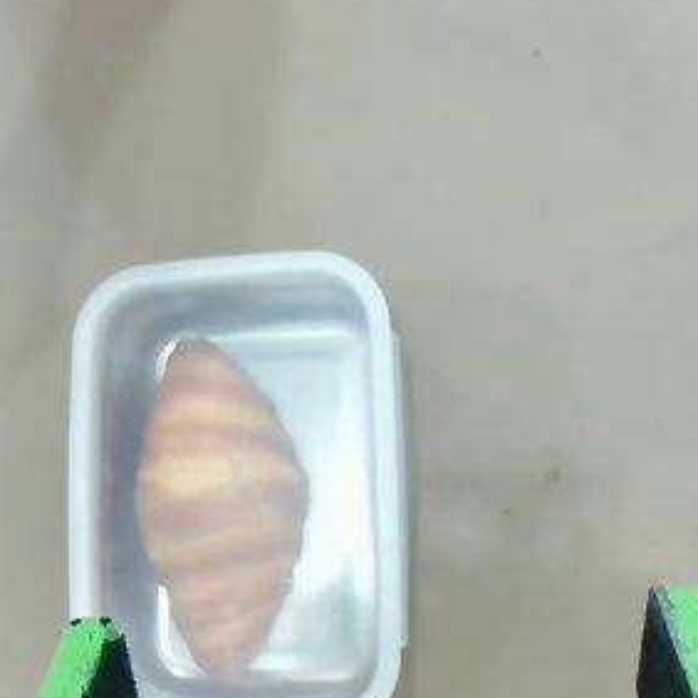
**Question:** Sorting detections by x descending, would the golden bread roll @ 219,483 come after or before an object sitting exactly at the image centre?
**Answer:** after

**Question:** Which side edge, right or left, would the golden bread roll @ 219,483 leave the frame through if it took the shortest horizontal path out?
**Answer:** left

